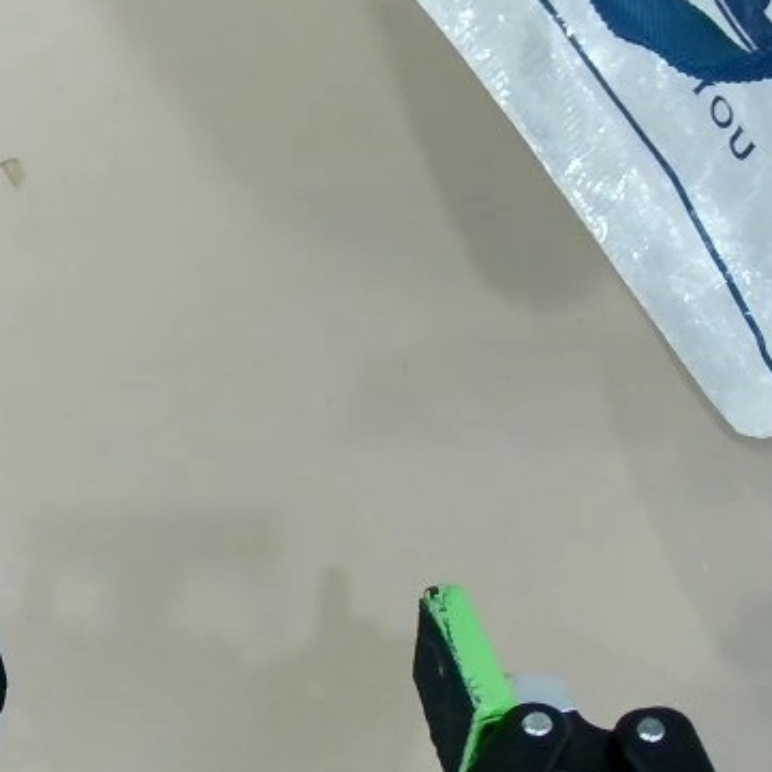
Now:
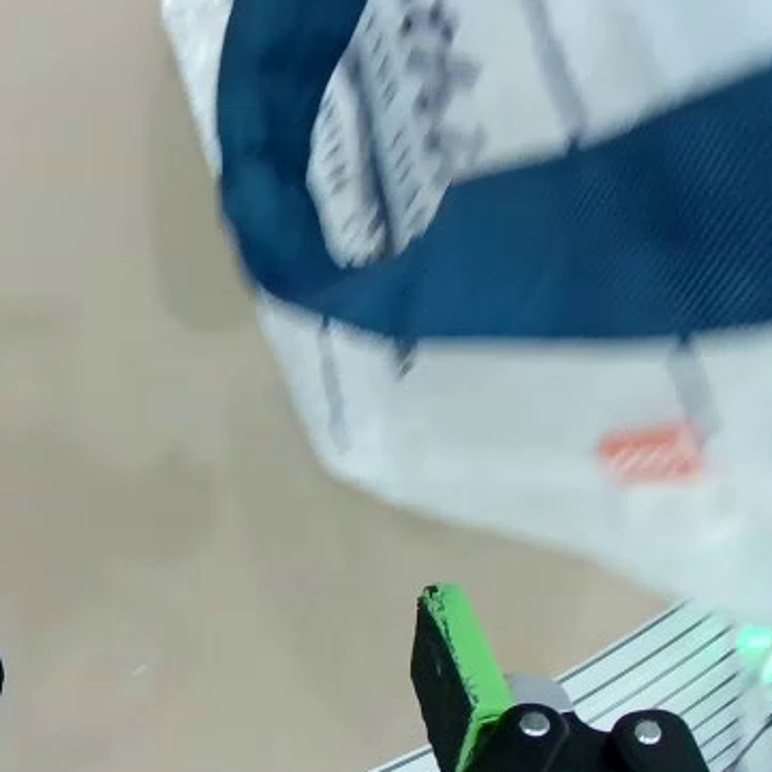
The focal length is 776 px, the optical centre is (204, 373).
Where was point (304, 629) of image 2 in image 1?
[759, 615]
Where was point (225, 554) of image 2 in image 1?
[653, 541]
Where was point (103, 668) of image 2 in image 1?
hidden
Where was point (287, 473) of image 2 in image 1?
[697, 410]
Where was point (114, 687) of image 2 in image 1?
out of view
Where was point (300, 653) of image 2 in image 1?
[759, 648]
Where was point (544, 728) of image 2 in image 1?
on the gripper
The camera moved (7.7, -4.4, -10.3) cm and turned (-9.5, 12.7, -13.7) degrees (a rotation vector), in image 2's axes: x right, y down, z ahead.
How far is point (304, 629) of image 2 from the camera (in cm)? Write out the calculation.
Same point in image 1: (759, 615)
Lens distortion: too large to triangulate
Depth by eye ≈ 38.5 cm
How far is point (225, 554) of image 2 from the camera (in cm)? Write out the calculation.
Same point in image 1: (653, 541)
Lens distortion: too large to triangulate
Depth by eye ≈ 37.7 cm
